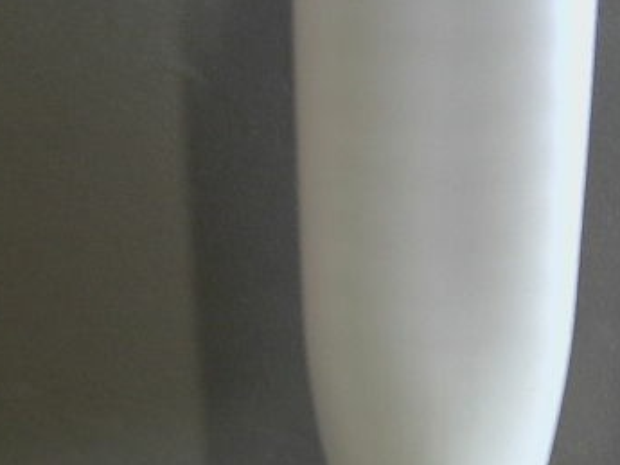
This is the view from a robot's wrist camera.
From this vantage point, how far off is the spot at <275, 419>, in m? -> 0.192
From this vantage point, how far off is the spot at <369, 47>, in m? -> 0.109
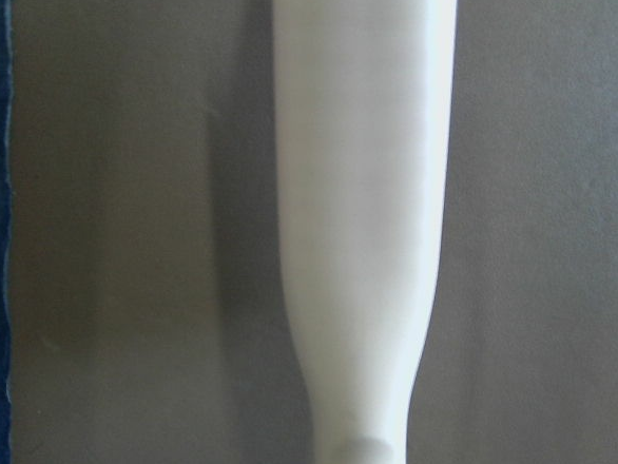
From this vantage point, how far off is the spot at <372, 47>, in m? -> 0.117
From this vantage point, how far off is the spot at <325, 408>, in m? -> 0.118
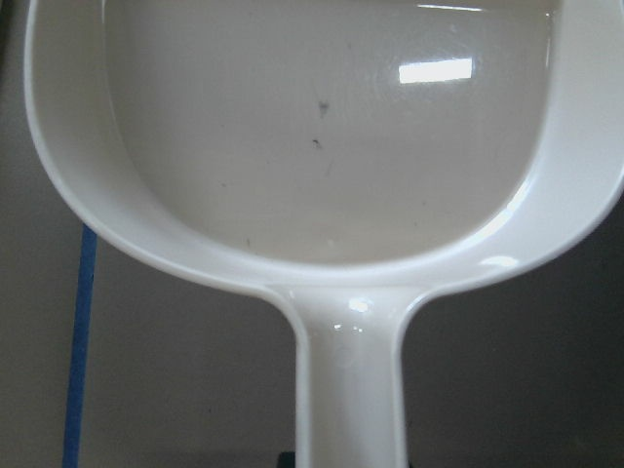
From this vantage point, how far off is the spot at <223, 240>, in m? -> 0.190
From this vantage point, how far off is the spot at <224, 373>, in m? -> 0.296
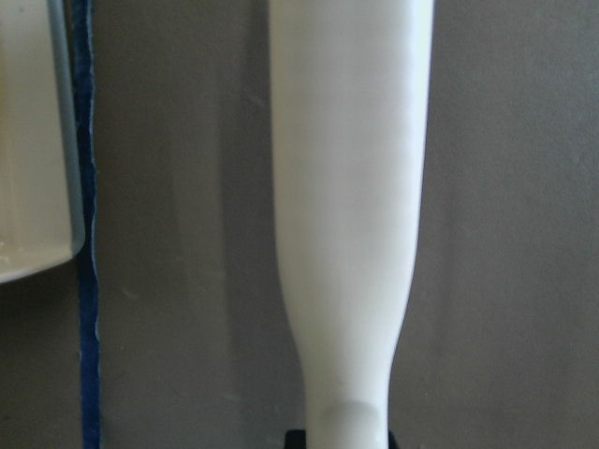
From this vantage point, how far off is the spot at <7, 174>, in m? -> 0.198
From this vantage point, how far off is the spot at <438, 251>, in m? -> 0.201
